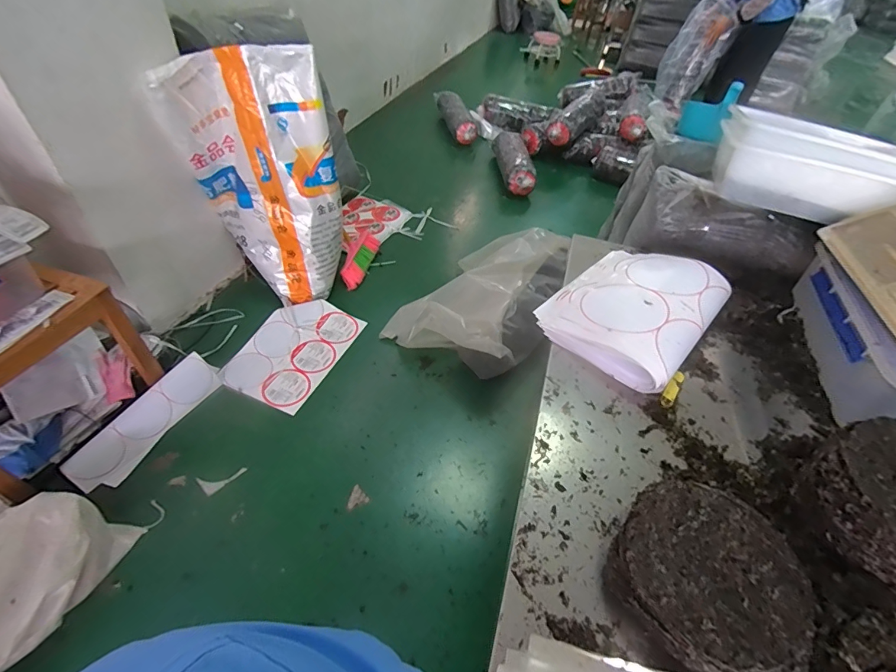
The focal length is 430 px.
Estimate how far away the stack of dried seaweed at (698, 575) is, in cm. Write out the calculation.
Edge pixels: (604, 579), (810, 581)
True size ≈ 25.3 cm
Apparent size = √((810 − 604)² + (581 − 579)²) = 206 px
Depth = focal length × true size / apparent size = 430 × 25.3 / 206 = 52.8 cm
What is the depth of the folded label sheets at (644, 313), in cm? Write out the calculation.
Edge pixels: (700, 260), (616, 380)
True size ≈ 29.4 cm
Apparent size = √((700 − 616)² + (380 − 260)²) = 146 px
Depth = focal length × true size / apparent size = 430 × 29.4 / 146 = 86.6 cm
